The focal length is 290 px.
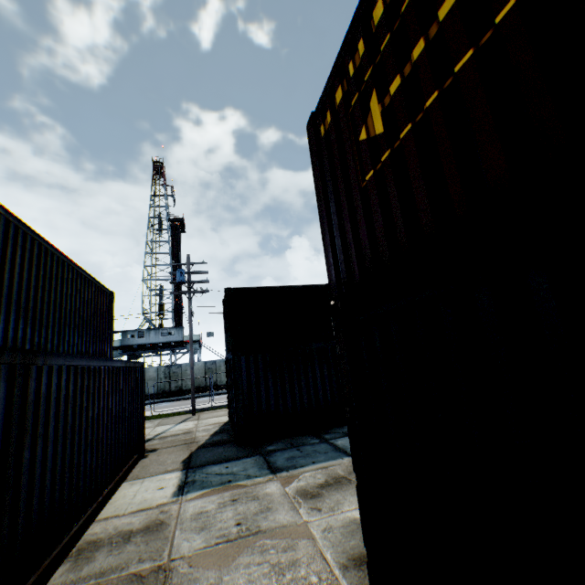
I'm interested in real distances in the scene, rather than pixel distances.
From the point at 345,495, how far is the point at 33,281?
790cm

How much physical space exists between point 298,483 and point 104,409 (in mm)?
4480

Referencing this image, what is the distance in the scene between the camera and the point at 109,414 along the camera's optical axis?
6676mm

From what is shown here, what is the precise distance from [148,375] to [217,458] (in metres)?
26.9

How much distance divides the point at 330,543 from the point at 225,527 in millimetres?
1782

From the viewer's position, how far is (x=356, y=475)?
3162 mm

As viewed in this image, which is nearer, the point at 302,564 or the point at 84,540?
the point at 302,564

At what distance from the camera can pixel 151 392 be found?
31.1 metres

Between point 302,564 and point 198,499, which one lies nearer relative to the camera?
point 302,564

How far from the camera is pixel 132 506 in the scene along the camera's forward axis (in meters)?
5.88

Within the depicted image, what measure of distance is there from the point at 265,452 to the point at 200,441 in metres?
3.41

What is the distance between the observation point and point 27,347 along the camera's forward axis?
622 centimetres

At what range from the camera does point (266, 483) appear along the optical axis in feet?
20.6

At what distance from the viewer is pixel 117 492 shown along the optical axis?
6.73 metres

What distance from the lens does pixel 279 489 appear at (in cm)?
590

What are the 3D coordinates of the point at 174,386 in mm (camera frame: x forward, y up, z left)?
(31828, -10195, 12880)

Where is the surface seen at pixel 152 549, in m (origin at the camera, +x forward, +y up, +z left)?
(4.35, -3.83, 2.09)

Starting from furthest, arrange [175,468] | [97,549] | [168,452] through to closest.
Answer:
[168,452] > [175,468] > [97,549]

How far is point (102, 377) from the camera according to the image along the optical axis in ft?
20.9

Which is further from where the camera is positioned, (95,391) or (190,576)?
(95,391)

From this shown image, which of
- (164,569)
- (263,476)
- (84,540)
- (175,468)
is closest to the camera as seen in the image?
(164,569)

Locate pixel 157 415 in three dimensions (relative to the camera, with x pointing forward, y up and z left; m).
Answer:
(18.39, -7.73, 8.48)

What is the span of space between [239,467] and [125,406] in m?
3.56
